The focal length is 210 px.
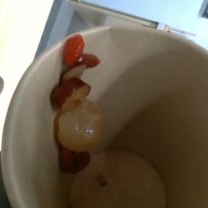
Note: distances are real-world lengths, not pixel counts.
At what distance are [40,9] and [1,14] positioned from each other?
95mm

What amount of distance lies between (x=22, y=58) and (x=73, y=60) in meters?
0.360

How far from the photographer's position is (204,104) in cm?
8.6

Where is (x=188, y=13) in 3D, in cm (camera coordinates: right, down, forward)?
(52.0, -55.7, 130.7)

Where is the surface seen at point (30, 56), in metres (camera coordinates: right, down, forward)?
(-0.148, -0.095, 0.426)

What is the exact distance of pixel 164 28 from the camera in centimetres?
136.7

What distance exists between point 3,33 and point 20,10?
0.053m

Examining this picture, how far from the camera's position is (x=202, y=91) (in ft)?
0.280

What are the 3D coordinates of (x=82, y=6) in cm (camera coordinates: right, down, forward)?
(-15.4, -69.8, 150.9)

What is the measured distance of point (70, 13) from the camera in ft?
5.259

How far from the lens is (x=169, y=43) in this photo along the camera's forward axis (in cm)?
8.6

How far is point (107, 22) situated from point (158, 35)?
1.495 meters

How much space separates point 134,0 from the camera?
4.548 ft

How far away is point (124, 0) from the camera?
1.404 m

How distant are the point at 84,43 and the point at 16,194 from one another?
0.060m

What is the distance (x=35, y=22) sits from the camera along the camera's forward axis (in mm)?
402

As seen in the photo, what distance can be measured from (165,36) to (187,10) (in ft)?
4.672

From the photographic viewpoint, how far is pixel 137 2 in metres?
1.383
